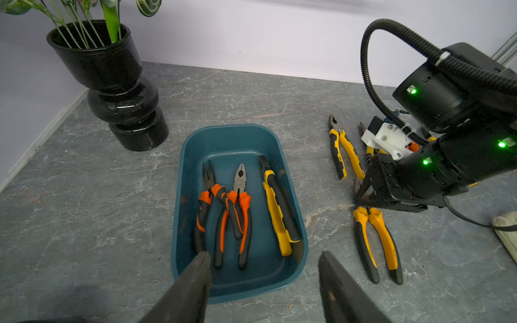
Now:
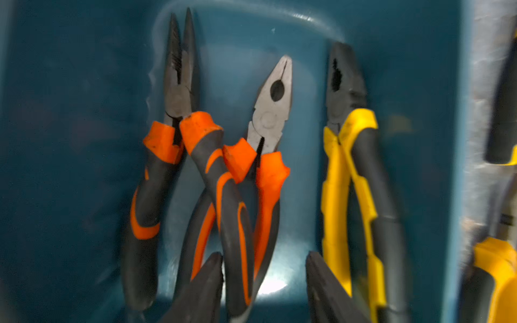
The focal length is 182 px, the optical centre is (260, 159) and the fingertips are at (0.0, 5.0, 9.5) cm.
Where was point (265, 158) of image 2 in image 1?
[240, 194]
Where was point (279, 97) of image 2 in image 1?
[241, 175]
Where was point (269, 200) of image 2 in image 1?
[245, 208]
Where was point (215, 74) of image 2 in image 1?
[219, 174]
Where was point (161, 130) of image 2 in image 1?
[204, 193]
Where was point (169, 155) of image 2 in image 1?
[208, 200]
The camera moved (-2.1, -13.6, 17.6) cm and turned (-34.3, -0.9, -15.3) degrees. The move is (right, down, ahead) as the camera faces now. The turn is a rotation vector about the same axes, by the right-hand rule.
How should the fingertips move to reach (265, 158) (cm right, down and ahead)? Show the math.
In image 1: (240, 194)
Lens distortion: small
Corrected for the turn = (240, 194) rotated by (34.3, 0.9, 15.3) degrees = (248, 75)
Disparity in y = 75 − 158 = -83 px
Pixels from centre = 75 − 159 = -84 px
Depth = (focal length × move down − pixels from centre × move ahead) ÷ disparity = (182 × (-13.6) − (-84) × 17.6) ÷ (-83) = (-2475.2 − (-1478.4)) ÷ (-83) = -996.8 ÷ (-83) = 12.0 cm
Right of the camera = (x − centre x) × depth ÷ focal length = (265 − 260) × 12.0 ÷ 182 = 0.3 cm
Down from the camera = (y − centre y) × depth ÷ focal length = (158 − 159) × 12.0 ÷ 182 = -0.1 cm
From the fingertips = (right, down, depth) − fingertips = (0.3, -0.1, 12.0) − (0.0, 5.0, 9.5) = (0.3, -5.1, 2.5) cm
Between the fingers? no
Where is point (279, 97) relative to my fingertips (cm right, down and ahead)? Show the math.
In image 1: (241, 175)
Lens distortion: small, but non-square pixels can throw off triangulation
Depth ≈ 11.7 cm
Right of the camera ≈ 1.2 cm
Down from the camera ≈ -3.7 cm
From the fingertips = (right, down, depth) − fingertips = (1.2, -3.7, 11.7) − (0.0, 5.0, 9.5) = (1.2, -8.7, 2.2) cm
Between the fingers? no
